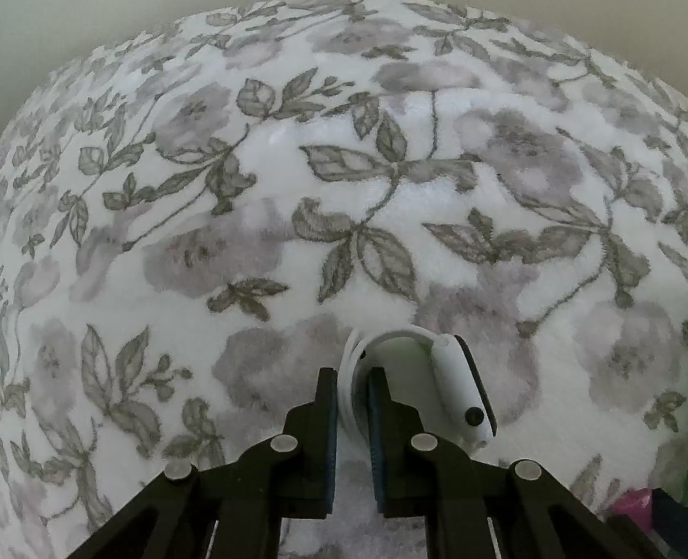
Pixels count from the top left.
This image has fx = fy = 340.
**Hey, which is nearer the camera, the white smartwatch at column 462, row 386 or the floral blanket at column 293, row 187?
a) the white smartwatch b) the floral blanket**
a

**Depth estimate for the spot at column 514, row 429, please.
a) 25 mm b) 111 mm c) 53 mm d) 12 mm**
b

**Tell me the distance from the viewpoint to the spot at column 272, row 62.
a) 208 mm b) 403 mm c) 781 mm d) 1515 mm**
a

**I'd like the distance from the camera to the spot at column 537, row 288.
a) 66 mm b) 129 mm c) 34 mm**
b

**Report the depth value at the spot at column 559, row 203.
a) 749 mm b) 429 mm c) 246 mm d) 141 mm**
d

